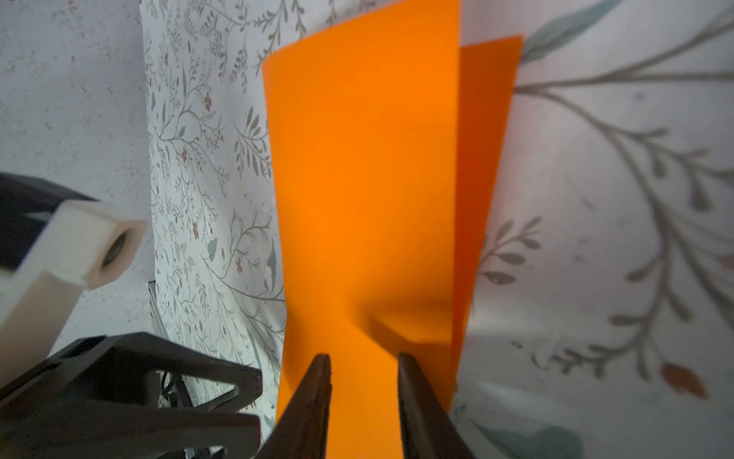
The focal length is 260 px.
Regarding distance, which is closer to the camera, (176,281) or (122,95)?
(176,281)

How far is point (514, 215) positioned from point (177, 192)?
1.159ft

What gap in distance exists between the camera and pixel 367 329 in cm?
10.4

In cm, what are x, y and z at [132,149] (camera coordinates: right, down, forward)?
(-40.0, -11.8, 43.9)

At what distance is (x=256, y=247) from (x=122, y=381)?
9.3cm

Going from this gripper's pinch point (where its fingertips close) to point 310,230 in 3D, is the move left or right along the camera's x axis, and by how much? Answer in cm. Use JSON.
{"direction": "left", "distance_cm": 2.5}

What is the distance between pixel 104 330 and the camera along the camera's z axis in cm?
50.8

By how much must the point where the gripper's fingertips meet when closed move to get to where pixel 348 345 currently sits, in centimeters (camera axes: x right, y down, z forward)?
(-0.7, 0.0, 2.0)

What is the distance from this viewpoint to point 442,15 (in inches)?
2.86

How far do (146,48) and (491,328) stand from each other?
48.9 centimetres

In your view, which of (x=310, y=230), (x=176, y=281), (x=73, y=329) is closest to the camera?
(x=310, y=230)

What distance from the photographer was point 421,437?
0.207ft

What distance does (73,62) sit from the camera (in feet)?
1.193

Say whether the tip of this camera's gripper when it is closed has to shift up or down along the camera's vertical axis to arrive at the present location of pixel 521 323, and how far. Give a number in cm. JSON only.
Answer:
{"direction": "up", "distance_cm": 2.5}

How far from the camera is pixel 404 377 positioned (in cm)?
8.2

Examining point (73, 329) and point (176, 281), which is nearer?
point (176, 281)

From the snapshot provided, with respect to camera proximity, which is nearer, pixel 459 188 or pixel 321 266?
pixel 459 188

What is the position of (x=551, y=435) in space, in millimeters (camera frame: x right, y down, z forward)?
(49, 52, 67)

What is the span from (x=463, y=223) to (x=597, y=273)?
0.103 ft

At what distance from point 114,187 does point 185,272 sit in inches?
10.79

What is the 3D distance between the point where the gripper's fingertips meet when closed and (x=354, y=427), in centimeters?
4.6

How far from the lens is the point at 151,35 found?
0.315m

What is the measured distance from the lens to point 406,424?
0.270ft

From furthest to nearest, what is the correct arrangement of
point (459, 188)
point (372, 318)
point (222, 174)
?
1. point (222, 174)
2. point (372, 318)
3. point (459, 188)

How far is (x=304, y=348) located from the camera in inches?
5.48

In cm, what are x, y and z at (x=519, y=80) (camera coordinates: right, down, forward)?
(3.9, -3.4, 6.4)

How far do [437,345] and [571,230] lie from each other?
0.050m
